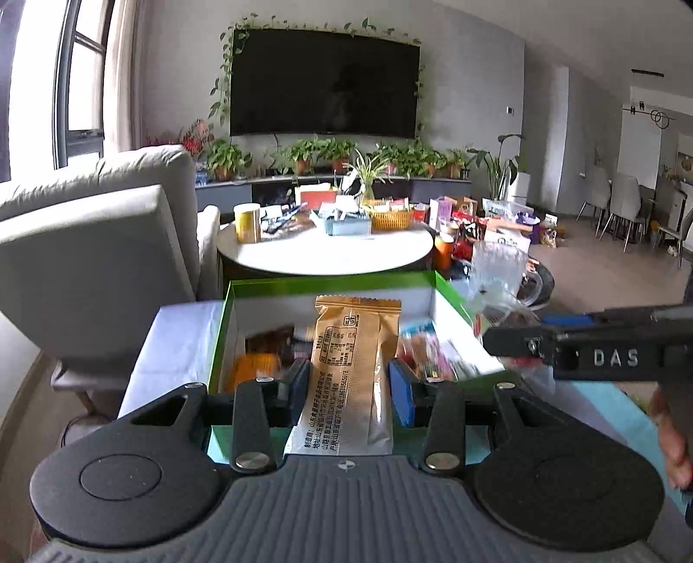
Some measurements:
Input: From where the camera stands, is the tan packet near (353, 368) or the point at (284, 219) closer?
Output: The tan packet near (353, 368)
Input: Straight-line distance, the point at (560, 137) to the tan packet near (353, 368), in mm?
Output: 4571 millimetres
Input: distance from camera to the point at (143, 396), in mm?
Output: 284 millimetres
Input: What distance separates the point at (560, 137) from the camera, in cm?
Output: 317.8 centimetres
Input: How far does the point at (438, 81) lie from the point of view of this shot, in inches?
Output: 96.4 inches
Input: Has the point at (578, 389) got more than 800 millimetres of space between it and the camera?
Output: No
